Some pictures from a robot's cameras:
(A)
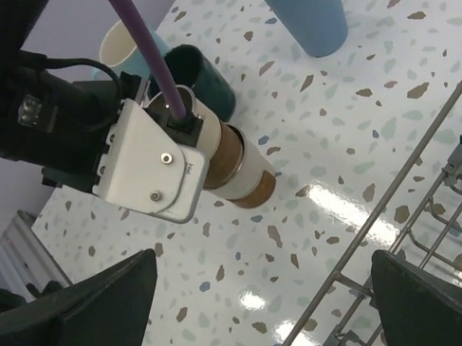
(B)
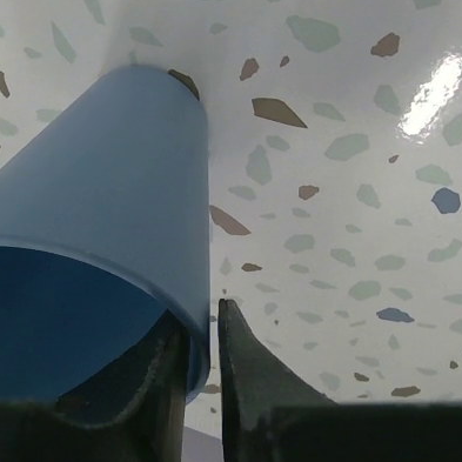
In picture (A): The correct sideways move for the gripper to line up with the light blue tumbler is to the right.
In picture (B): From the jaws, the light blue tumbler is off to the left as seen in the photo.
